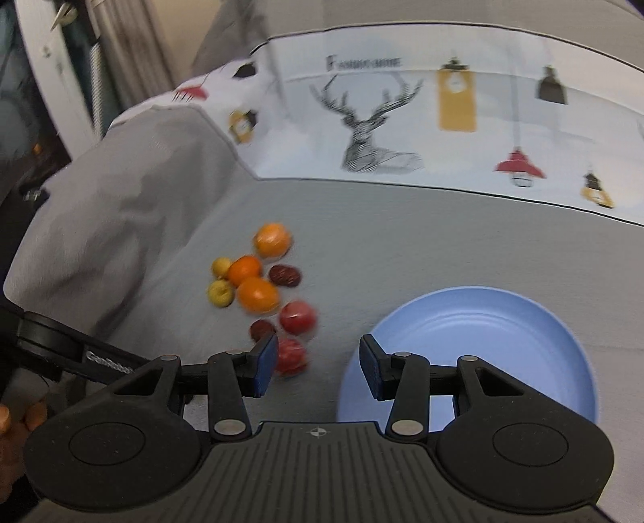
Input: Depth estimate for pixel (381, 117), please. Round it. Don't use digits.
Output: forty-five centimetres
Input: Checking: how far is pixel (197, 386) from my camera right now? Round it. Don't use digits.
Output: eight centimetres
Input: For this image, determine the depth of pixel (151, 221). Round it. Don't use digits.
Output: thirty-four centimetres
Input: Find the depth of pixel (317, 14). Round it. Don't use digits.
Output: forty centimetres
